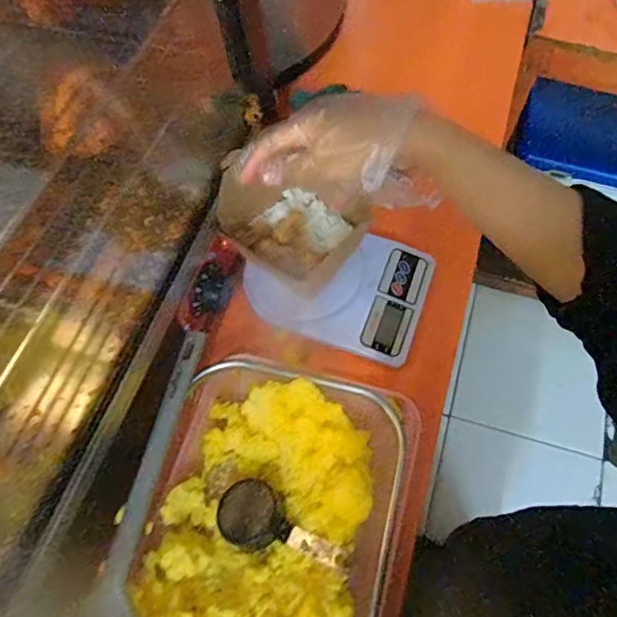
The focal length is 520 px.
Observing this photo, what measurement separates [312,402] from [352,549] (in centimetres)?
13.1

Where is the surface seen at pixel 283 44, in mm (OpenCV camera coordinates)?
(-30, -329, 636)

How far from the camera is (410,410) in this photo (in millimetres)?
531

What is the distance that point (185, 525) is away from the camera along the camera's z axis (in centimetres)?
50.6

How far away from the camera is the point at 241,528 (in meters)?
0.496

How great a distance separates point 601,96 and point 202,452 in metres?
0.758

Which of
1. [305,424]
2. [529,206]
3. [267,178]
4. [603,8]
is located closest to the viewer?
[529,206]

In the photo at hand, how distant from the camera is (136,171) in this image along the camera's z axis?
53.0 cm

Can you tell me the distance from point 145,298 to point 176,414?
0.112 metres

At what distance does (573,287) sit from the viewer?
0.353 metres

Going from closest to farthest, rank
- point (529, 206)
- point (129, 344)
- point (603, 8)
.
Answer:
point (529, 206) < point (129, 344) < point (603, 8)

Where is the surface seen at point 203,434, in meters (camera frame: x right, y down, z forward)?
(-0.097, 0.119, 0.532)

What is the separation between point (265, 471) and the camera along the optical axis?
0.528 meters

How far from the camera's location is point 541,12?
2.390 feet

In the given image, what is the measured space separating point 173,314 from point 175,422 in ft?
0.324

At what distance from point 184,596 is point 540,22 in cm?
84.9

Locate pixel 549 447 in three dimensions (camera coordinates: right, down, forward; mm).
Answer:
(242, 139, 513)

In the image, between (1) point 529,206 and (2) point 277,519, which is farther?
(2) point 277,519

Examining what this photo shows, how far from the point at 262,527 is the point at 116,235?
0.296 metres

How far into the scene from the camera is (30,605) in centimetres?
41.9

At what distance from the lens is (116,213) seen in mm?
512

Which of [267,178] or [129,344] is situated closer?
[267,178]

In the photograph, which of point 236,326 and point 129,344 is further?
point 236,326
